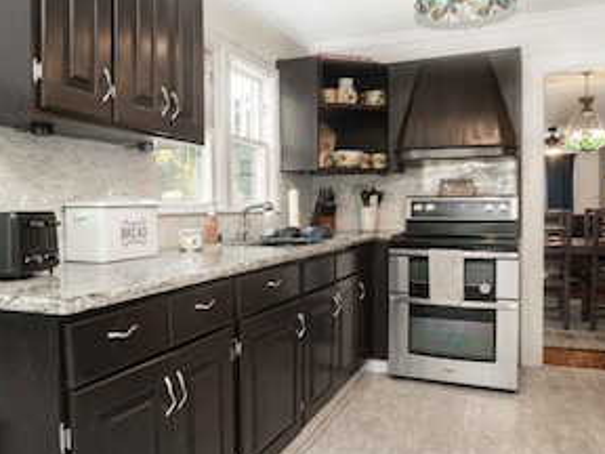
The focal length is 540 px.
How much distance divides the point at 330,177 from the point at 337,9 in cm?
137

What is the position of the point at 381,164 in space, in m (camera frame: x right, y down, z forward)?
(0.58, -0.48, 4.18)

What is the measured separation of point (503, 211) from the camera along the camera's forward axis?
151 inches

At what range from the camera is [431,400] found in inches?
133

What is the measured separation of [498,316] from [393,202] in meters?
1.33

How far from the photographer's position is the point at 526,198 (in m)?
4.10

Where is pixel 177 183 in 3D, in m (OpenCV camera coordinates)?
(-0.72, -0.25, 3.03)

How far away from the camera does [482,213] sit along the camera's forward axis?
12.8ft

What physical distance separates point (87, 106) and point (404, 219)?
3.08m

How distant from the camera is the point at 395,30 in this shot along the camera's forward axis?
4326mm

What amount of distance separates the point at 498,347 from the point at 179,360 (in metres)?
2.50

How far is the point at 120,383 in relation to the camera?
1351 mm

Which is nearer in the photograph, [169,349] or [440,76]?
[169,349]

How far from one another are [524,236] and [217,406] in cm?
304

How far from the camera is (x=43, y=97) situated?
1.52m

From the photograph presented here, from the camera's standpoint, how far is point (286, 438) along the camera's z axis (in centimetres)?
242

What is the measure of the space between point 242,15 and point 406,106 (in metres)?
1.39

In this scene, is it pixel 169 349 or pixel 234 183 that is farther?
pixel 234 183

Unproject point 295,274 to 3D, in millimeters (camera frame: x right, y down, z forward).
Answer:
(-45, 215, 2476)

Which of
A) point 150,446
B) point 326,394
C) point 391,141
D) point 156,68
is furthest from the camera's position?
point 391,141

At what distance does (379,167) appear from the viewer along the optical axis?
416 centimetres

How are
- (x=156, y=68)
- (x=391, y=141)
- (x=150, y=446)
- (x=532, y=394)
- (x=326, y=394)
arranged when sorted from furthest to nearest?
(x=391, y=141) → (x=532, y=394) → (x=326, y=394) → (x=156, y=68) → (x=150, y=446)

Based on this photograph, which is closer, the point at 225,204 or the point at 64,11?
the point at 64,11
